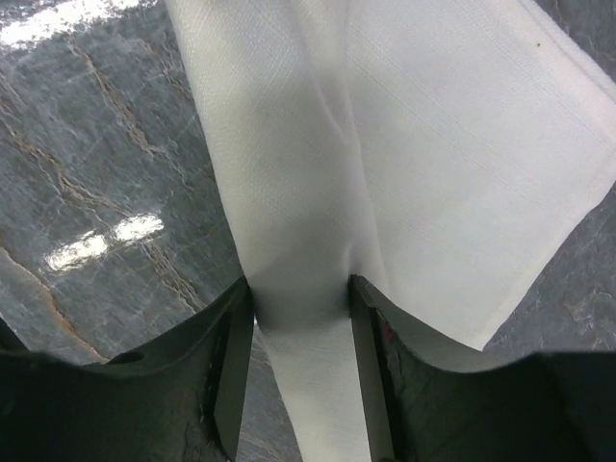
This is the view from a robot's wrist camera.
(1) Tell me the distance between the spot at (353, 295) and the spot at (449, 105). I need it in mm.
Solution: 83 mm
(2) Which would the camera see as farther away: the spot at (449, 105) or the spot at (276, 97)?
Solution: the spot at (449, 105)
(3) If I'm looking through this camera, how far away is the spot at (238, 217)? I need it in mm.
Solution: 127 mm
(4) distance from camera to the spot at (355, 187)? I need it in mm.
Solution: 137 mm
(5) Estimate the camera's range to the spot at (243, 295). I need it in mm.
Solution: 122 mm
(6) distance from camera to the spot at (353, 295)? I need it in mm.
Solution: 134 mm
(7) What's the camera's distance to the spot at (339, 22)? I need it in mm.
Solution: 124 mm
(8) Report the point-to-point distance between the spot at (276, 97) and the spot at (243, 295). I need it in mm.
Solution: 63 mm
